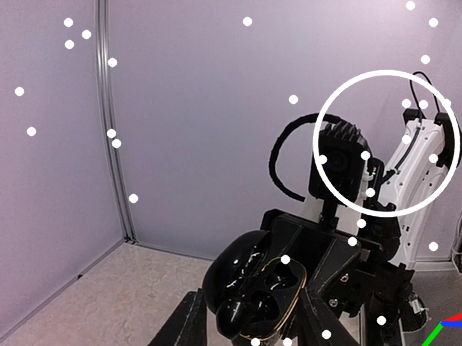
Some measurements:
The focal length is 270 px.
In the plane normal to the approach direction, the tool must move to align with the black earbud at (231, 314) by 0.008 m to the left and 0.008 m down.
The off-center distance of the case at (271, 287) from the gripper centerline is 0.010 m to the right.
